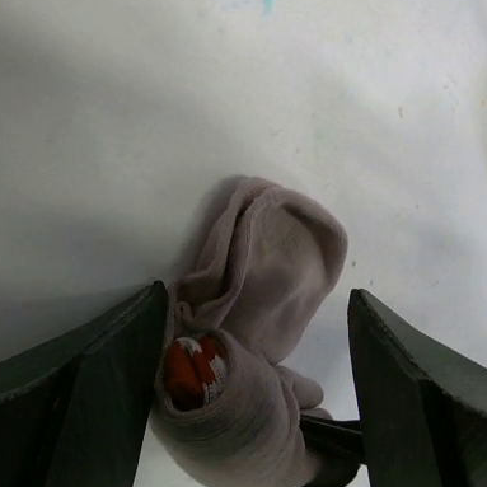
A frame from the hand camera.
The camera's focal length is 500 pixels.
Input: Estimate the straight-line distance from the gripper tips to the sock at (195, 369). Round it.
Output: 3cm
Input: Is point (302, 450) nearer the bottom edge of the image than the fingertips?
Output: yes
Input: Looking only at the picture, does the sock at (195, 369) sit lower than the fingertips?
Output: yes
